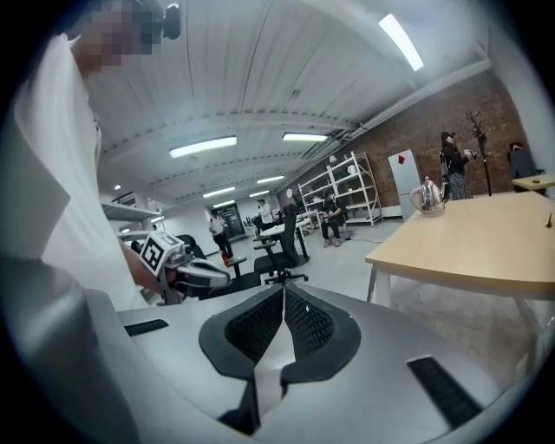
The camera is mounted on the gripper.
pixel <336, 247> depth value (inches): 91.4
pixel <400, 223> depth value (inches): 87.7
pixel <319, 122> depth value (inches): 85.5
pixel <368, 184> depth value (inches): 116.4
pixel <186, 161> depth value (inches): 94.6
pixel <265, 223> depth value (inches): 150.4
